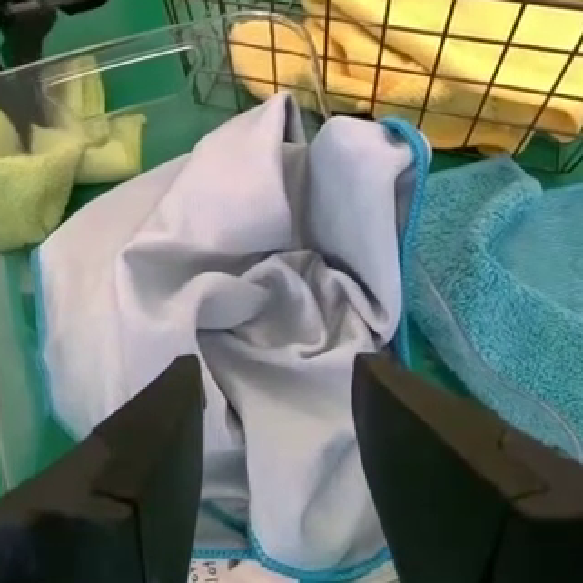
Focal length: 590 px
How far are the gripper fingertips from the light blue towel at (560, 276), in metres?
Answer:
0.263 m from the fingertips.
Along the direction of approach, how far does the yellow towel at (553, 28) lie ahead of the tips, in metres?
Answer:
0.259 m forward.
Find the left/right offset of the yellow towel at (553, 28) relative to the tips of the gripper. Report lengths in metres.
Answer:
Around 0.172 m right.
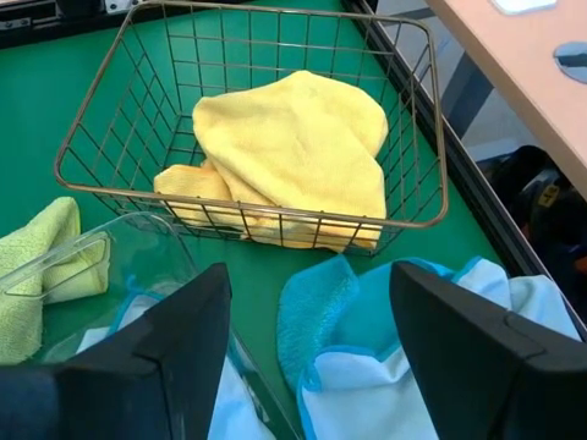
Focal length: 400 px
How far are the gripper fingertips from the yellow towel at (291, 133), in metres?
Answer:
0.288 m from the fingertips.
